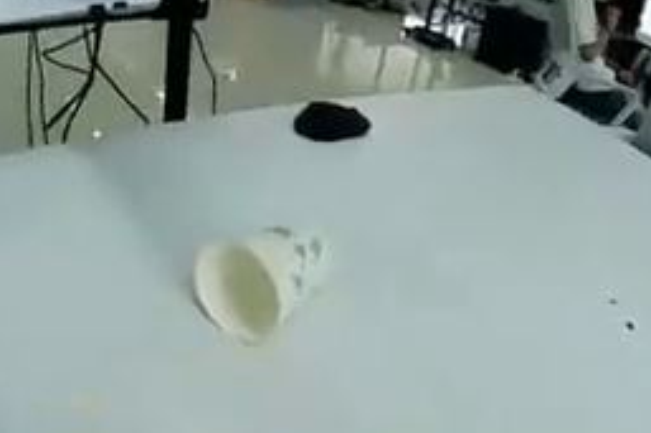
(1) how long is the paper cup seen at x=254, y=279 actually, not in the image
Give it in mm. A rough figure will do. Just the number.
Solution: 86
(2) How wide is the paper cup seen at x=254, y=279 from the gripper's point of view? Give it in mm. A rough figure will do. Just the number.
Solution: 58
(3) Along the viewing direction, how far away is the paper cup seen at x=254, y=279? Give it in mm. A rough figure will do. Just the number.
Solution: 348
